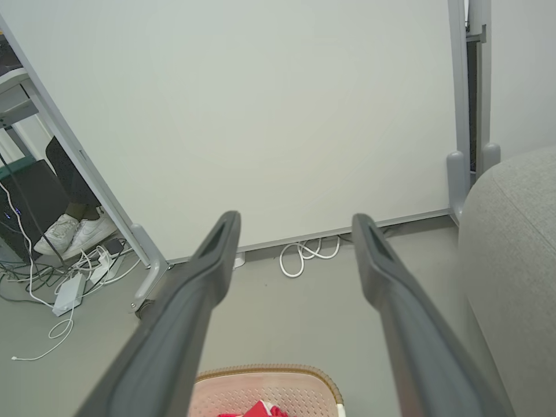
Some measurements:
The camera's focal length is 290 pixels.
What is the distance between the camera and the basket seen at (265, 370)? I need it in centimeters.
45.8

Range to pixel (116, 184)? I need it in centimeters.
87.2

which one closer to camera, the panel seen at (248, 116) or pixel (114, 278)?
panel seen at (248, 116)

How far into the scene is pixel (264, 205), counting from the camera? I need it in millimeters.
825

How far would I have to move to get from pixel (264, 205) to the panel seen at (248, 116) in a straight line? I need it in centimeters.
25.4

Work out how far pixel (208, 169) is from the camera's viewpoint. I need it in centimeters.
79.3

